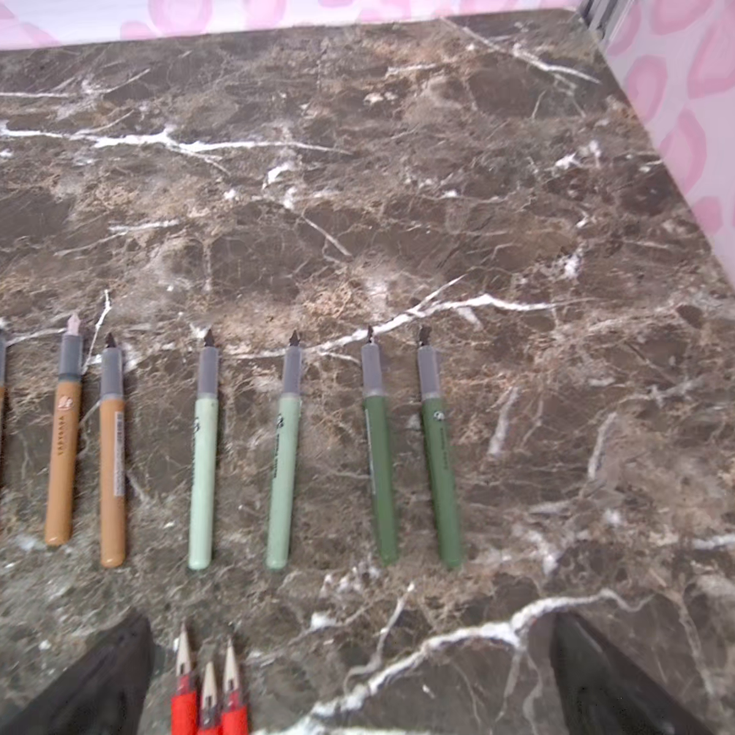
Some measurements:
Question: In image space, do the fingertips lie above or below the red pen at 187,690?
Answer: Above

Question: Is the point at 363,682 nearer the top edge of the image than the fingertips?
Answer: No

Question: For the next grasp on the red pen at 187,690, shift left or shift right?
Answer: Left

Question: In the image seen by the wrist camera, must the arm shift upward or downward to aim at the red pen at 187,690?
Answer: Down

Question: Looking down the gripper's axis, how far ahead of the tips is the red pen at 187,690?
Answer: 4.3cm

